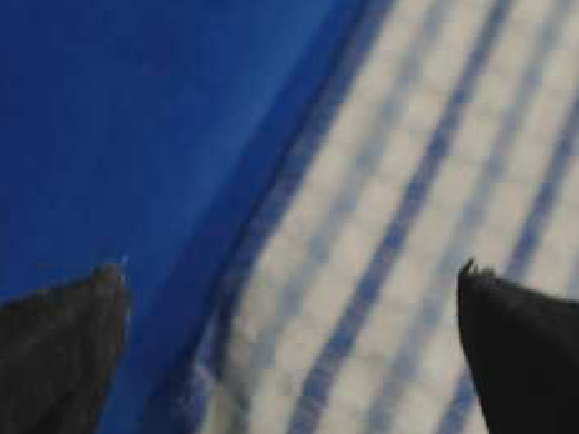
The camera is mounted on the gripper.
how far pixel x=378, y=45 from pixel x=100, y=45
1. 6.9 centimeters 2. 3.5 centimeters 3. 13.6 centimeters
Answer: 1
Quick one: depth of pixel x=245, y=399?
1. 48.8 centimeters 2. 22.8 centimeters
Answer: 2
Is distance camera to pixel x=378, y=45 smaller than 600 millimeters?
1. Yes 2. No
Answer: 1
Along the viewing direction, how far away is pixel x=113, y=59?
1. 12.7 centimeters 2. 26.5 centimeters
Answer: 2
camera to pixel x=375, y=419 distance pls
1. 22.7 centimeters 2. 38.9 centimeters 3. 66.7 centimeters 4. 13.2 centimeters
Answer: 1
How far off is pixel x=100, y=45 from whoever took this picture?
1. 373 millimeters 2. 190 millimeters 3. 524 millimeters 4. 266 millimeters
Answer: 4
